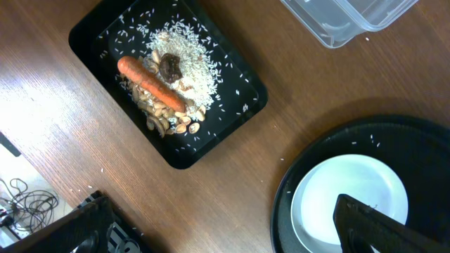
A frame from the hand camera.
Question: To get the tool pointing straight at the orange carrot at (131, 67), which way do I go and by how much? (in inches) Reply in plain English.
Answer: You point straight at the orange carrot after moving 5.5 inches left and 0.1 inches up.

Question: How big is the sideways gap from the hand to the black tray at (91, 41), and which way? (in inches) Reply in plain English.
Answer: Measured left/right from the fingertips, the black tray at (91, 41) sits 8.6 inches left.

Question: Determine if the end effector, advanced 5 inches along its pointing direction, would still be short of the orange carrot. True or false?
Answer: True.

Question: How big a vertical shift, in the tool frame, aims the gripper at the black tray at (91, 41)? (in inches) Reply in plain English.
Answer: The tool-frame vertical offset from the gripper line to the black tray at (91, 41) comes out to 1.4 inches up.

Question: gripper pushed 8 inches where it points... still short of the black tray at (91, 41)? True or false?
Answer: True.

